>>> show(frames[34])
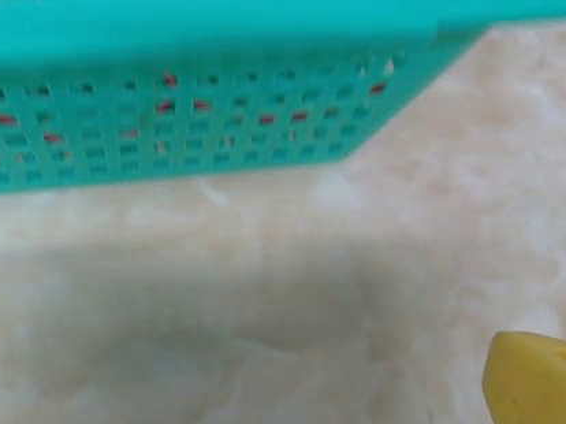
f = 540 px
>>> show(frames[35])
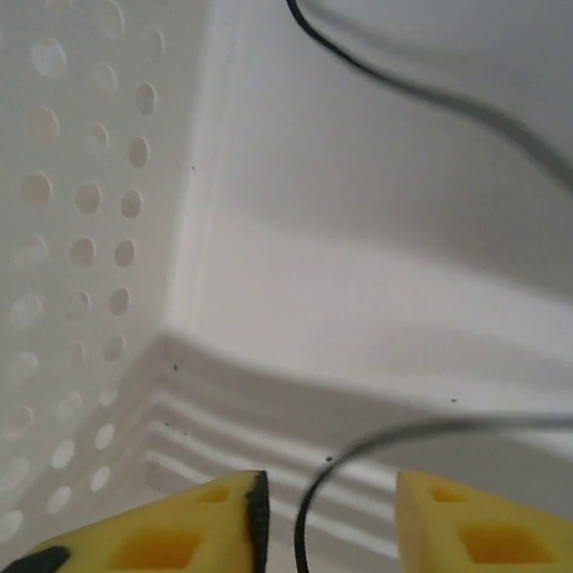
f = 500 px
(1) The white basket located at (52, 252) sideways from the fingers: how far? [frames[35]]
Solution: 7.0 cm to the left
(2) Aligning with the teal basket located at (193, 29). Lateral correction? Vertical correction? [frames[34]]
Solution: 0.5 cm to the left, then 5.0 cm up
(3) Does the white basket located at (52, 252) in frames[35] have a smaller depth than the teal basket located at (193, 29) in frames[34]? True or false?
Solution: false
